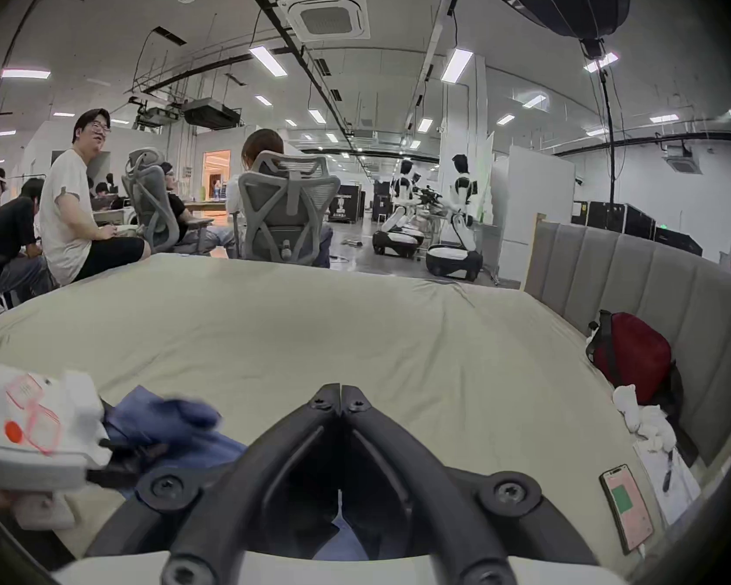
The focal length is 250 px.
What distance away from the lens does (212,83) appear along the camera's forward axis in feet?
14.432

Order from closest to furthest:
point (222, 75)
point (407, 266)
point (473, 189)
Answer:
point (473, 189), point (407, 266), point (222, 75)

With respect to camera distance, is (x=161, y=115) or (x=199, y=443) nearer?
(x=199, y=443)

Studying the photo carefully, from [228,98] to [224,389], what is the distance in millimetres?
8371

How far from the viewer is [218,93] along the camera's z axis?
471.6cm

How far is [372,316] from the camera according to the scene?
26.87 inches

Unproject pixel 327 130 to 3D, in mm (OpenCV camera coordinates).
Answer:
(-1155, -5226, 6790)

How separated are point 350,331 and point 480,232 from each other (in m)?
3.457

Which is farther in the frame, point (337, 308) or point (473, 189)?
point (473, 189)

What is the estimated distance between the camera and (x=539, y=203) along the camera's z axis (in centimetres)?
247.0

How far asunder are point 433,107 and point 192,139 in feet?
23.646

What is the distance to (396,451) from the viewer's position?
6.9 cm

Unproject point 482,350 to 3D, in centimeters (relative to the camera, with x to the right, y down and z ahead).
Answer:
(28.3, 14.1, 54.9)

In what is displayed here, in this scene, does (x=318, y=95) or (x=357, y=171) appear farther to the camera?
(x=357, y=171)

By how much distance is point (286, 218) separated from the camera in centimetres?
120.2

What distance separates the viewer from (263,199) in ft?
3.523

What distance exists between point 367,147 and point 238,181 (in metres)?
7.562

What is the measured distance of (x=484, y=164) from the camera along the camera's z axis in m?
3.145

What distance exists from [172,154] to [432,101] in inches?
301.02

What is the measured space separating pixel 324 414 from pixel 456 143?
6.366 m

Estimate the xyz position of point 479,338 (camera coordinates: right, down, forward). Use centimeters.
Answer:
(29.9, 12.3, 60.5)

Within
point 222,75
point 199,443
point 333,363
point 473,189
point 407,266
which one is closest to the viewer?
point 199,443

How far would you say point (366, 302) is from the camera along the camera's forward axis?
769 mm
